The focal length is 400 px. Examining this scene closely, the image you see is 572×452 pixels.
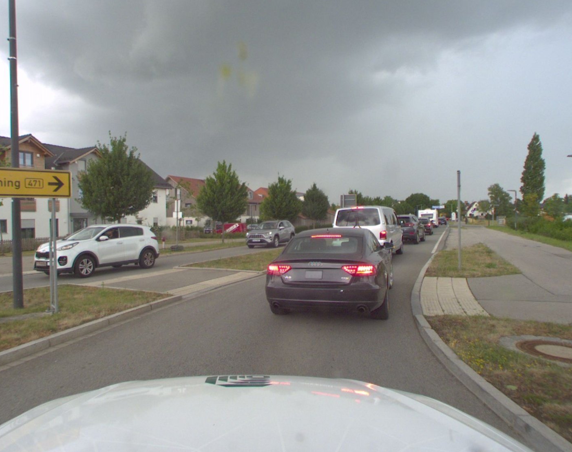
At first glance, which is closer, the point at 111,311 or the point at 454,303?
the point at 111,311

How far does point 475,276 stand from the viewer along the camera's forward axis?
33.8ft

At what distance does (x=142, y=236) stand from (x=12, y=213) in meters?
23.4

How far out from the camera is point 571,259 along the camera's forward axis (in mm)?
14812

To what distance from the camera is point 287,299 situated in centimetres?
573

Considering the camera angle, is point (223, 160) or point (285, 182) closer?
point (223, 160)

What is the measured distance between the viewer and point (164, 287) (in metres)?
9.25

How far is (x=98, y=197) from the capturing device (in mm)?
21379

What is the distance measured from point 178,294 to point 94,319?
2.32 m

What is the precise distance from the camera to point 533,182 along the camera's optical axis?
239ft

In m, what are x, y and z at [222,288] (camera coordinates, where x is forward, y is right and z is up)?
(9.48, -1.63, -1.49)

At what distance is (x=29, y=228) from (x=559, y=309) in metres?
35.7

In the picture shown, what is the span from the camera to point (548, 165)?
72.8 m

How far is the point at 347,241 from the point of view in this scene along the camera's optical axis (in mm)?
5788

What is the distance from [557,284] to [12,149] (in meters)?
35.6

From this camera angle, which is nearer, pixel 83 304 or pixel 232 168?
pixel 83 304

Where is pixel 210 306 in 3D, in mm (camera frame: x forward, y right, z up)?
(7312, -1489, -1490)

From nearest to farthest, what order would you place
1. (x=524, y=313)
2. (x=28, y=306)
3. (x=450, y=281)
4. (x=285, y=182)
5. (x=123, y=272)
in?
(x=524, y=313), (x=28, y=306), (x=450, y=281), (x=123, y=272), (x=285, y=182)

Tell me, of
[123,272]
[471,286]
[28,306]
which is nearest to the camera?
[28,306]

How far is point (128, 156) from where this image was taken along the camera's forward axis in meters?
22.0

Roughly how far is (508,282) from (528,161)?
76219 mm

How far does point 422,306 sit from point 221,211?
26269 millimetres

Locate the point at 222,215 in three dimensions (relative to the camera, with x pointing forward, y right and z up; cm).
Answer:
(3225, -556, 89)
